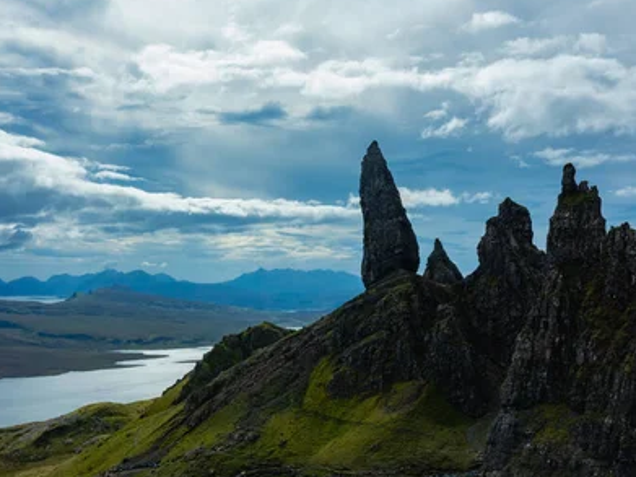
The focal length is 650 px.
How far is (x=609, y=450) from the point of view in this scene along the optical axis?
73059 mm

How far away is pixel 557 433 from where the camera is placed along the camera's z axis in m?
79.7

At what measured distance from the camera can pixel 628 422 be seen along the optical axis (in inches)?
2842

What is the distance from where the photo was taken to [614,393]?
76.0m

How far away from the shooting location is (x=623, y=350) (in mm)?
79100

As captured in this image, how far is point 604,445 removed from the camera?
73.7 meters

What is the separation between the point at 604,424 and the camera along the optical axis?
2940 inches

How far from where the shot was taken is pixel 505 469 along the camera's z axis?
80.2 meters
